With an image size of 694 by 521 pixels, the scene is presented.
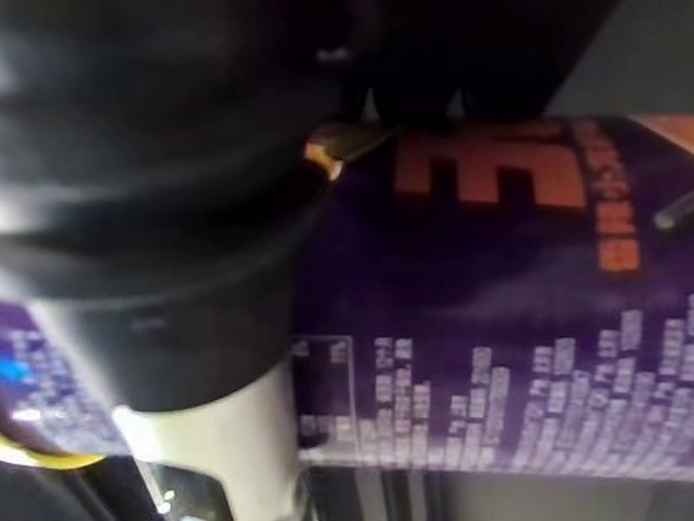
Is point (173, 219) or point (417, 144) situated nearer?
point (173, 219)

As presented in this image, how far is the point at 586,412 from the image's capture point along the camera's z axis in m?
0.072

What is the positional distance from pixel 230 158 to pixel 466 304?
0.139 ft

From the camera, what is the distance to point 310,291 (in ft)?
0.235

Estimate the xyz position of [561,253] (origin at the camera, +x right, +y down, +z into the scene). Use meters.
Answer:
(0.035, -0.001, 0.070)

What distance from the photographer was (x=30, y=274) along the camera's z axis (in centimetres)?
5.0

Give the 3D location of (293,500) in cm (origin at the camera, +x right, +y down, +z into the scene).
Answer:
(-1.0, 4.3, 7.4)

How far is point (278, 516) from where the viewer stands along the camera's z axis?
0.239 ft

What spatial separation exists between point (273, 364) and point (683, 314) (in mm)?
64

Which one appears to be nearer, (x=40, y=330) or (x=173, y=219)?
(x=173, y=219)

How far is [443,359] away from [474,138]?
0.042 metres

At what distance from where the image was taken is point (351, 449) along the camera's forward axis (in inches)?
3.02

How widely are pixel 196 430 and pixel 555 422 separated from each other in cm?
5.9

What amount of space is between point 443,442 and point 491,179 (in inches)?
1.87

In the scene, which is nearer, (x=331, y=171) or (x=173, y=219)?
(x=173, y=219)

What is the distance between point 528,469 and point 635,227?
0.048 m

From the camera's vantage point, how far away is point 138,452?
66mm

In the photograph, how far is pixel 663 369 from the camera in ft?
0.225

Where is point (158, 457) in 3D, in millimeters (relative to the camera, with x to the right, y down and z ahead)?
(-30, 31, 65)

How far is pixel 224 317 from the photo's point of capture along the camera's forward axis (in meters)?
0.056

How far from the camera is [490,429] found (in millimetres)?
74
